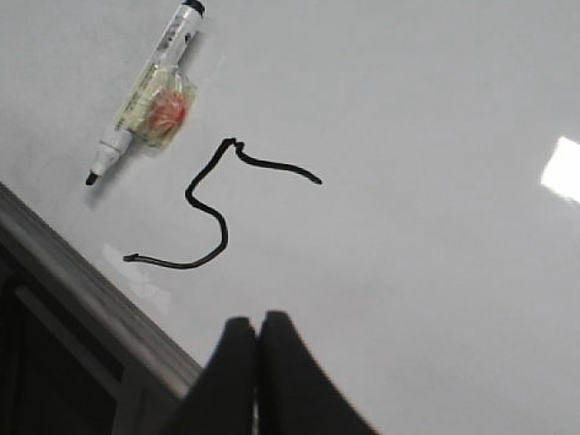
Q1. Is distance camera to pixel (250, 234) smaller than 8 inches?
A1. no

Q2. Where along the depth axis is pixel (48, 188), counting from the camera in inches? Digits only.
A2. 14.9

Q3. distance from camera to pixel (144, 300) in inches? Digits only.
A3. 13.1

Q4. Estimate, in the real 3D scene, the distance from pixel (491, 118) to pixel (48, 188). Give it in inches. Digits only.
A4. 10.5

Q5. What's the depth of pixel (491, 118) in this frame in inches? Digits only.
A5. 12.4

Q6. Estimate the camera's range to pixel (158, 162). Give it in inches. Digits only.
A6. 14.3

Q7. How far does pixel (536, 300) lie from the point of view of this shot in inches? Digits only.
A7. 11.0

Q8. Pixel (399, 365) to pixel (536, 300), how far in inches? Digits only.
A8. 2.7

